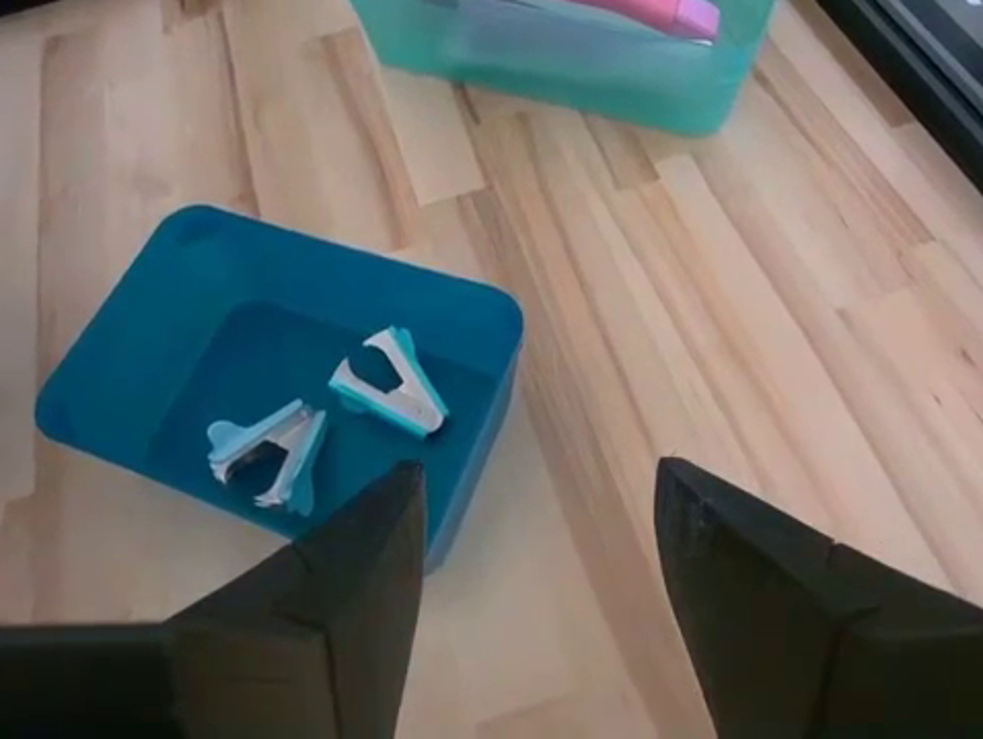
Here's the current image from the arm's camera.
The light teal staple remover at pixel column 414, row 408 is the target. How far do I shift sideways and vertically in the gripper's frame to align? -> Left by 1.7 in, down by 2.8 in.
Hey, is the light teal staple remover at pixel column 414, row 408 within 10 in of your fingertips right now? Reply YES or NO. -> YES.
